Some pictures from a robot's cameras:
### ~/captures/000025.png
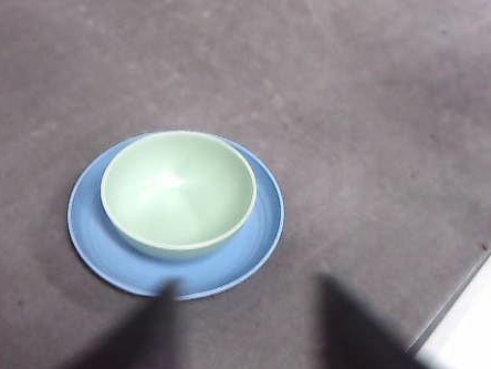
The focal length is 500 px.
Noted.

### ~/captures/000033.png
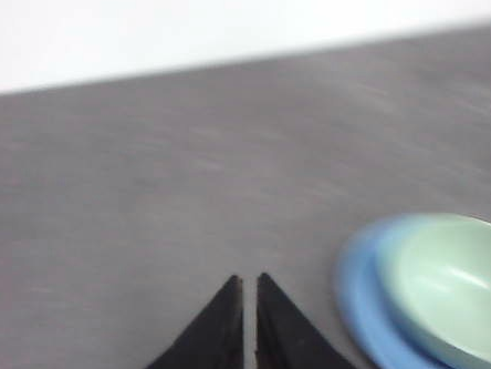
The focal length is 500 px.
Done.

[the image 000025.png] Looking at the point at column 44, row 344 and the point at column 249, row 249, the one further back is the point at column 249, row 249.
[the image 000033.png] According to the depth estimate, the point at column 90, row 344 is 41.4 centimetres from the camera.
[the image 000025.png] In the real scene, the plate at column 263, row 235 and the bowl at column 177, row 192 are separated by 10.1 centimetres, point to point.
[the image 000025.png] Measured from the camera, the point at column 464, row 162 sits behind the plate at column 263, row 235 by 11.0 centimetres.
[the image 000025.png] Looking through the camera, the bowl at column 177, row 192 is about 51.3 centimetres away.
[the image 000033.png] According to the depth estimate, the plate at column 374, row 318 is 41.8 centimetres from the camera.
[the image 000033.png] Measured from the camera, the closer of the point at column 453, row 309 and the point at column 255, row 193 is the point at column 453, row 309.
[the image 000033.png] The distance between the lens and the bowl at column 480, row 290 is 43.5 centimetres.
